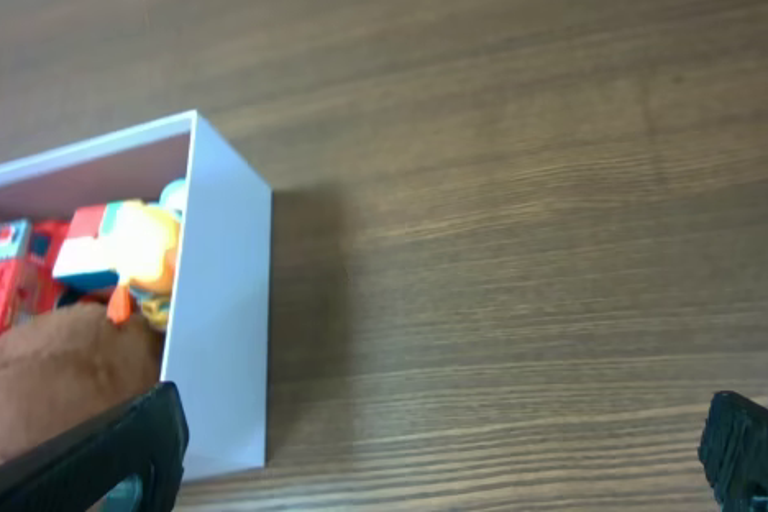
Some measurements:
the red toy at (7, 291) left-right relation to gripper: left
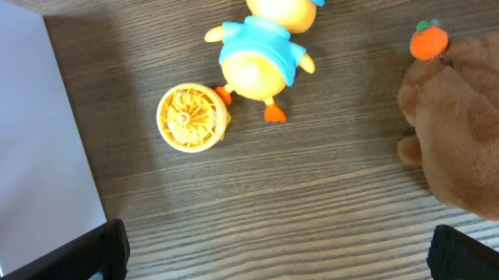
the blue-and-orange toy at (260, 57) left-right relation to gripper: left
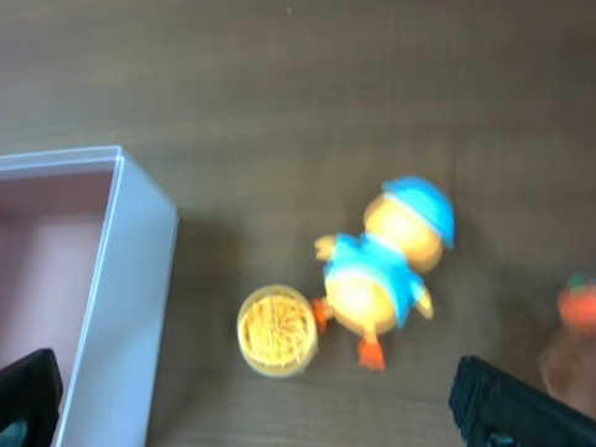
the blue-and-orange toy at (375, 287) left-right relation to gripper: right
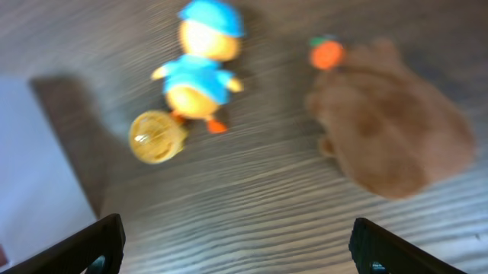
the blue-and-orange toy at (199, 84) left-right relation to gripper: left
